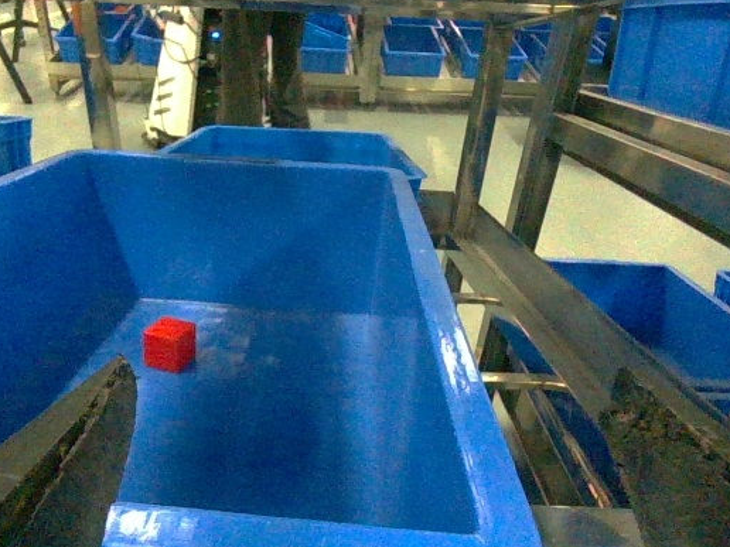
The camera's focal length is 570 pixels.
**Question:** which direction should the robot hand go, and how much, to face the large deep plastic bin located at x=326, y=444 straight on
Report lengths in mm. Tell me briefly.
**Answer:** Shift 9 millimetres left and 286 millimetres down.

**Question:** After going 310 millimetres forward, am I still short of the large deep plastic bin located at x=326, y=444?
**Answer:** No

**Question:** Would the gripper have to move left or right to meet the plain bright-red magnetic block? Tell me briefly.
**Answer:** Easy: left.

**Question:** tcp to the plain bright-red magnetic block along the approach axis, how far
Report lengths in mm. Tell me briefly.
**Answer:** 324 millimetres from the fingertips.

